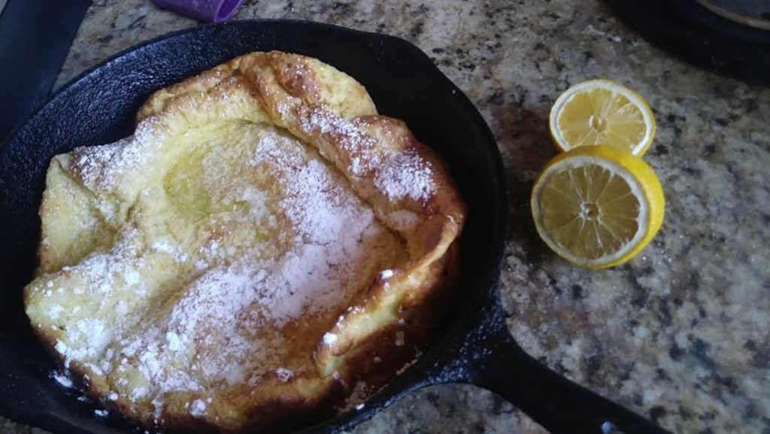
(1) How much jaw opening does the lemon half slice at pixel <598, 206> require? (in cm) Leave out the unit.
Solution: 6.0
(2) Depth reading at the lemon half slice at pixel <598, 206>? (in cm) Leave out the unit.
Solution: 46.5
